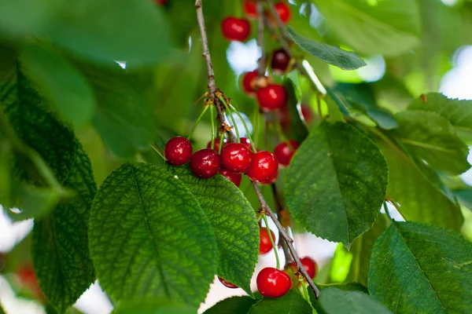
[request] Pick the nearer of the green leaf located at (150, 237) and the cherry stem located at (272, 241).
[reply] The green leaf is in front.
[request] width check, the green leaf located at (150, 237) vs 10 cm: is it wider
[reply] Nope.
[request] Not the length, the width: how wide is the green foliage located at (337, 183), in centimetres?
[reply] Looks like 5.7 cm.
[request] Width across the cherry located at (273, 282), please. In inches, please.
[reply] That'd be about 0.7 in.
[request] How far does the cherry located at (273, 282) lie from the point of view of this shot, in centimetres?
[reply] Roughly 40.9 cm from the viewpoint.
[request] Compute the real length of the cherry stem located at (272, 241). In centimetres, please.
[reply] Around 3.1 cm, longest side.
